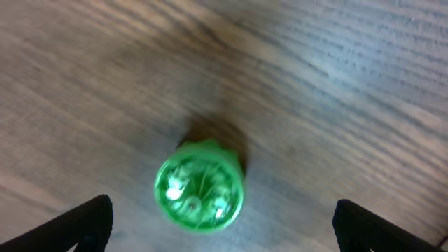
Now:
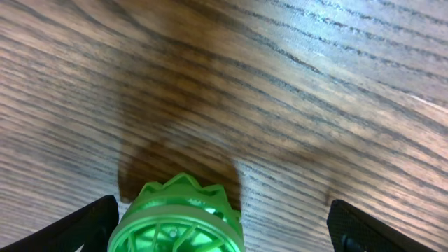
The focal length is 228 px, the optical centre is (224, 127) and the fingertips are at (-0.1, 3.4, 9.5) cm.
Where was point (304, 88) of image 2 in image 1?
[318, 86]
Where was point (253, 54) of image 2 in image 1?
[285, 61]
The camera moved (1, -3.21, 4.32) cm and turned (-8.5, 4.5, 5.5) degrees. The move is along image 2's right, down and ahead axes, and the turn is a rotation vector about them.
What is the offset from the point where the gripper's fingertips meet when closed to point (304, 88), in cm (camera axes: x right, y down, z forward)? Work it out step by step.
Same point in image 1: (318, 86)
Lens distortion: small
Corrected for the turn = (318, 86) rotated by (8.5, -4.5, -5.5) degrees = (295, 43)
Parallax in y = 43 - 88 = -45 px
Pixels from centre = 43 - 127 = -84 px
Depth = (focal length · move down - pixels from centre · move ahead) / parallax = (228 · (-3.21) - (-84) · 4.32) / (-45) = (-731.88 - (-362.88)) / (-45) = -369 / (-45) = 8.2 cm
Right of the camera = (x - centre x) · depth / focal length = (304 - 224) · 8.2 / 228 = 2.9 cm
Down from the camera = (y - centre y) · depth / focal length = (88 - 127) · 8.2 / 228 = -1.4 cm
From the fingertips = (right, down, depth) - fingertips = (2.9, -1.4, 8.2) - (-0.1, 3.4, 9.5) = (3.0, -4.8, -1.3) cm
Between the fingers? no
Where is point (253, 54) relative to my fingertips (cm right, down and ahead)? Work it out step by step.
Same point in image 1: (285, 61)
Lens distortion: small
Corrected for the turn = (285, 61) rotated by (8.5, -4.5, -5.5) degrees = (261, 19)
Parallax in y = 19 - 54 = -35 px
Pixels from centre = 19 - 127 = -108 px
Depth = (focal length · move down - pixels from centre · move ahead) / parallax = (228 · (-3.21) - (-108) · 4.32) / (-35) = (-731.88 - (-466.56)) / (-35) = -265.32 / (-35) = 7.6 cm
Right of the camera = (x - centre x) · depth / focal length = (253 - 224) · 7.6 / 228 = 1.0 cm
Down from the camera = (y - centre y) · depth / focal length = (54 - 127) · 7.6 / 228 = -2.4 cm
From the fingertips = (right, down, depth) - fingertips = (1.0, -2.4, 7.6) - (-0.1, 3.4, 9.5) = (1.1, -5.8, -1.9) cm
Between the fingers? no
